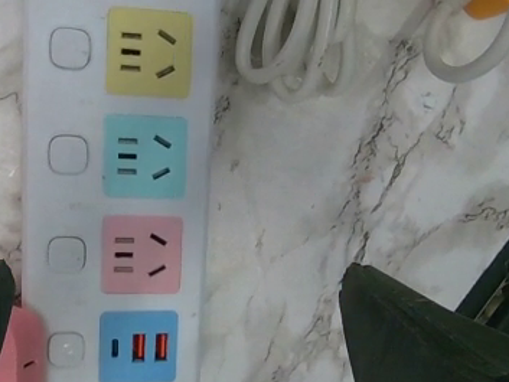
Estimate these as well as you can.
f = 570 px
With 12 o'clock as straight ahead, which is closer to the direction of the blue block located at [120, 368] for a viewer in front of the camera looking back at it: 9 o'clock or 3 o'clock?
=> 3 o'clock
Would a gripper nudging the socket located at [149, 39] straight to the image's vertical midline push it right or left?
=> Right
Counting pixel rows from the top of the image, which of the blue block located at [120, 368] or the socket has the higher row index?
=> The blue block
